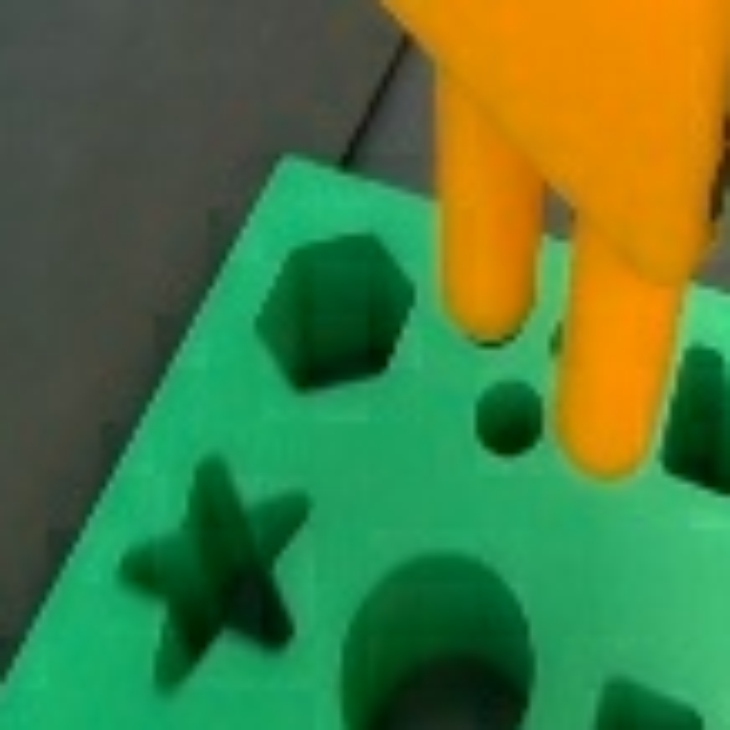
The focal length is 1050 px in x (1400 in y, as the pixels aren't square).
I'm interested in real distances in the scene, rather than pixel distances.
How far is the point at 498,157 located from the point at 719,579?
0.158 m

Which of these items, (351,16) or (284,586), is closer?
(284,586)

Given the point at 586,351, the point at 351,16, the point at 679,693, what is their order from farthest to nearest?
the point at 351,16 > the point at 679,693 > the point at 586,351

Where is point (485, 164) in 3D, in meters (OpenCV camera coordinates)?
(0.020, -0.025, 0.170)

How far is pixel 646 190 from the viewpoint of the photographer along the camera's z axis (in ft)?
0.397

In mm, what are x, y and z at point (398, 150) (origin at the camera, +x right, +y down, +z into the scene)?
(15, -70, 453)

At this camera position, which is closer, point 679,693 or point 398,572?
point 679,693

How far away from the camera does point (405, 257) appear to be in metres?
0.358

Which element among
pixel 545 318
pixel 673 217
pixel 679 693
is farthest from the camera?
pixel 545 318

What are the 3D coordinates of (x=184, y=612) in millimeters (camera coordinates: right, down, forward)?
(-55, 57, 347)

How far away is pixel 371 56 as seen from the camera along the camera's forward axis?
46.1cm

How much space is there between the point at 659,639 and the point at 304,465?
112 millimetres

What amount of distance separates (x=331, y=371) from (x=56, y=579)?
0.109 m

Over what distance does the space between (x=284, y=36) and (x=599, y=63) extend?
331 mm

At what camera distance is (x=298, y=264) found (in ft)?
1.217

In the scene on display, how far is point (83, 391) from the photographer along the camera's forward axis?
1.204 ft

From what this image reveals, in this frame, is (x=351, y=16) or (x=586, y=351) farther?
(x=351, y=16)

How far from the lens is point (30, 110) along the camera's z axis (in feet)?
1.210

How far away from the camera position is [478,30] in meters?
0.134

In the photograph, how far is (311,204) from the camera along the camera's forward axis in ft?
1.234

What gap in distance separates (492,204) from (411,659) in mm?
185

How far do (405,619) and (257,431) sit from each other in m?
0.062

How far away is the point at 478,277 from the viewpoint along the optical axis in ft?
0.617
